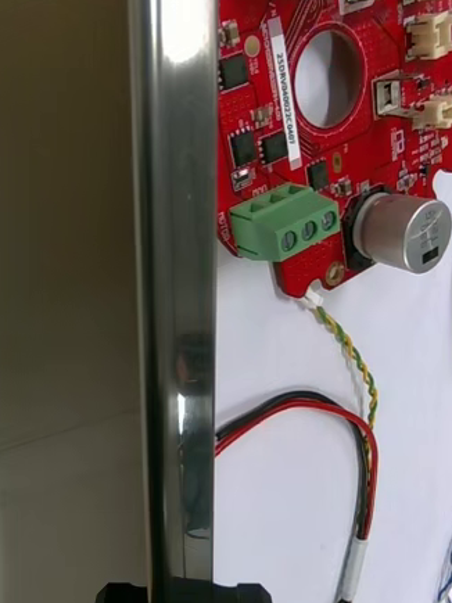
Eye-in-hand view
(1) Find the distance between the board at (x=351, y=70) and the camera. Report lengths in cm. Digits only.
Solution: 15.6
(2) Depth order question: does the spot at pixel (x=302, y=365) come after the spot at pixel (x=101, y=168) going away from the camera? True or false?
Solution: true
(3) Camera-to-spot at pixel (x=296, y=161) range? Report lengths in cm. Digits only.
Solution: 15.0
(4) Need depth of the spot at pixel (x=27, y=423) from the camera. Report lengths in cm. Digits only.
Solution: 11.5
